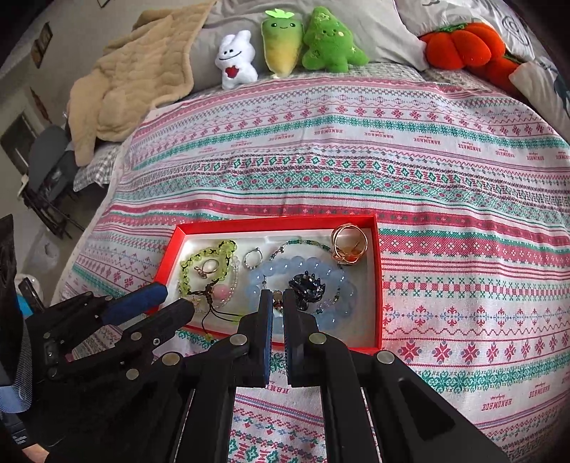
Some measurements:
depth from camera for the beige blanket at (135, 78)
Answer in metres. 0.563 m.
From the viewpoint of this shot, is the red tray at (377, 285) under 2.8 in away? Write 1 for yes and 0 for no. 0
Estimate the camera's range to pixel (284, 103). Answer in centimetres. 32.5 cm.
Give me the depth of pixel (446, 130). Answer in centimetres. 21.4 cm.
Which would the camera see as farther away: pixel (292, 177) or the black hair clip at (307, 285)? Pixel (292, 177).
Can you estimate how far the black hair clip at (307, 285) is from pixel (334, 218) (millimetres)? 52 mm.
